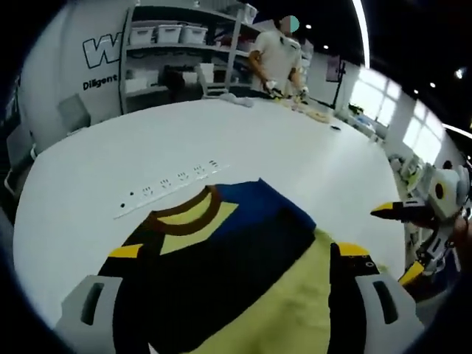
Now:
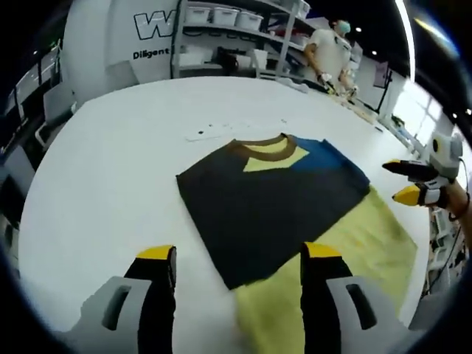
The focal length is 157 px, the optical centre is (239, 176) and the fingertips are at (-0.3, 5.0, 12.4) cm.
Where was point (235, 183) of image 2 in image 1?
[153, 270]
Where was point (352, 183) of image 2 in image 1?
[292, 234]
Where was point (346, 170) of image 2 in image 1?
[286, 218]
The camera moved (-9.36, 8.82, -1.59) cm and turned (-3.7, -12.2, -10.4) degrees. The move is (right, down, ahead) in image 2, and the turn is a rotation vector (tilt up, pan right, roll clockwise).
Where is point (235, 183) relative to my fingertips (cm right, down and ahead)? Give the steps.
In image 1: (153, 270)
Lens distortion: too large to triangulate
Estimated depth ≈ 20.7 cm
Right of the camera = (x - centre x) × depth / focal length = (235 - 239) × 20.7 / 157 = -0.5 cm
Down from the camera = (y - centre y) × depth / focal length = (183 - 176) × 20.7 / 157 = 0.9 cm
From the fingertips = (right, down, depth) - fingertips = (-0.5, 0.9, 20.7) - (-0.3, 5.0, 12.4) = (-0.2, -4.1, 8.3) cm
Would closing now pinch that exact spot? no
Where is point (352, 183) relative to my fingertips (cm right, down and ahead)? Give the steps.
In image 1: (292, 234)
Lens distortion: too large to triangulate
Estimated depth ≈ 23.8 cm
Right of the camera ≈ 21.4 cm
Down from the camera ≈ 1.2 cm
From the fingertips = (right, down, depth) - fingertips = (21.4, 1.2, 23.8) - (-0.3, 5.0, 12.4) = (21.7, -3.8, 11.4) cm
Would closing now pinch that exact spot? no
